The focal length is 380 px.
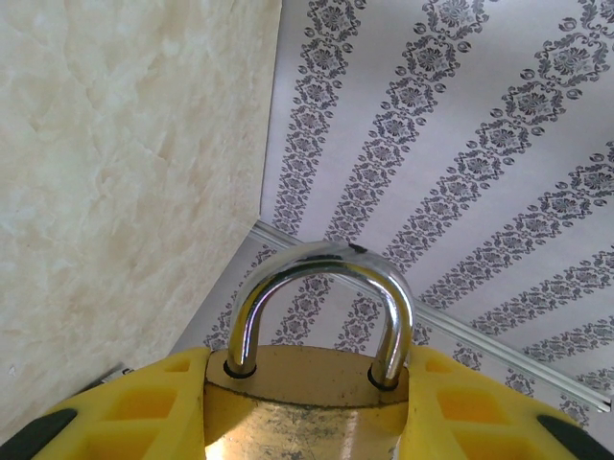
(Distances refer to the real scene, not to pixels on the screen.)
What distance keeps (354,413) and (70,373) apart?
1.478 feet

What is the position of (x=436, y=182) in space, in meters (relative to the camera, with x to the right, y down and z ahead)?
(0.222, -0.083, 0.618)

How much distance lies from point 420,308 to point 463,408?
90.3 centimetres

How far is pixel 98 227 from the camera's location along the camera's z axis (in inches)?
13.47

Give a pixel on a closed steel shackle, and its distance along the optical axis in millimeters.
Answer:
(321, 302), 923 millimeters

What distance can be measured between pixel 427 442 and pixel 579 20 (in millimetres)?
468

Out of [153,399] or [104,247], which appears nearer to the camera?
[153,399]

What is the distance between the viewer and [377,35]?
1.541 ft

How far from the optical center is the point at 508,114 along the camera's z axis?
0.475 metres

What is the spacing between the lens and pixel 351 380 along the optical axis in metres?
0.087

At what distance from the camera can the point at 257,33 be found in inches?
17.91

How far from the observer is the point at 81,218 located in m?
0.315

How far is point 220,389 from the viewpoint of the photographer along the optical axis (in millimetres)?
80

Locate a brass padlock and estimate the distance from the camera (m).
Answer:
(312, 403), 0.079 m

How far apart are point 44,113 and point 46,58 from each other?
0.033 meters

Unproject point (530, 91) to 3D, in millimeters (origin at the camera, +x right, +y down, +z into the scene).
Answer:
(272, -168, 443)

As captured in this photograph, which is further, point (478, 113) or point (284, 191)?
point (284, 191)

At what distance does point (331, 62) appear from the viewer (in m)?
0.526

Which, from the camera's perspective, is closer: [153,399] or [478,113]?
[153,399]
